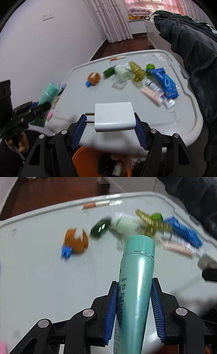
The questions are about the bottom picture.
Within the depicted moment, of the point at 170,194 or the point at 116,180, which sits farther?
the point at 116,180

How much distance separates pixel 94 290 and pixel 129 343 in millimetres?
173

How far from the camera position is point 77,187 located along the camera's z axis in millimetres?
1344

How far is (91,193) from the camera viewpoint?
4.154 ft

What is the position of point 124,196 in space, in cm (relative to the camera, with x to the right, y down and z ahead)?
(4.9, -23.3, 47.2)

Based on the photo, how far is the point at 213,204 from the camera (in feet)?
1.18

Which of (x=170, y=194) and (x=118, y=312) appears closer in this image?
(x=118, y=312)

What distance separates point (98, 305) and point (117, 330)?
2.9 cm

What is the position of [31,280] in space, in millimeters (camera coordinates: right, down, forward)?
(-153, 32, 264)

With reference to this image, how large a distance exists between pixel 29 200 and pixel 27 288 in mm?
1292

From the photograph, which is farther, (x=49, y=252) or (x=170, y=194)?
(x=170, y=194)

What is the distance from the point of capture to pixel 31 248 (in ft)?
1.03

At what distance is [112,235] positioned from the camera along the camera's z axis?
0.35 metres

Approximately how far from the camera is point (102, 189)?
132.9 cm

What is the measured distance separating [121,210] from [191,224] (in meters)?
0.22

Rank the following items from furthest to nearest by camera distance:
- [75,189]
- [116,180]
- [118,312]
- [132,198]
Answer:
[75,189]
[116,180]
[132,198]
[118,312]

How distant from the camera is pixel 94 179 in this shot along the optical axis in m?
1.49

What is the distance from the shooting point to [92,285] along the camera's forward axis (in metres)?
0.27

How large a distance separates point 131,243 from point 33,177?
194.5cm

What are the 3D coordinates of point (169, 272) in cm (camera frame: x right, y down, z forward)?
(12.6, 1.6, 29.0)

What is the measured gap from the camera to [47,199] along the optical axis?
118.5cm

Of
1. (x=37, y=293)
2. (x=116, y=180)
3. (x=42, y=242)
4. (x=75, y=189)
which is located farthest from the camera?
(x=75, y=189)

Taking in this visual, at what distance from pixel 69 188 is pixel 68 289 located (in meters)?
1.36
